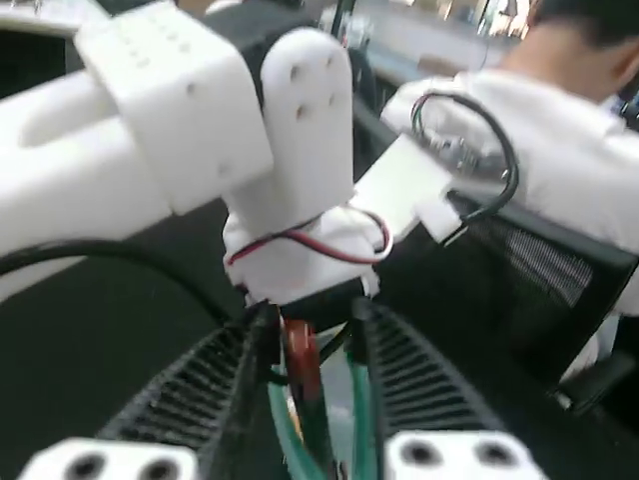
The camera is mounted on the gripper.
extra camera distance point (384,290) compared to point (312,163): 43.2cm.
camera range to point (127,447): 7.5cm.
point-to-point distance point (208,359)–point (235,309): 38.5cm.
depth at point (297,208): 14.8cm.
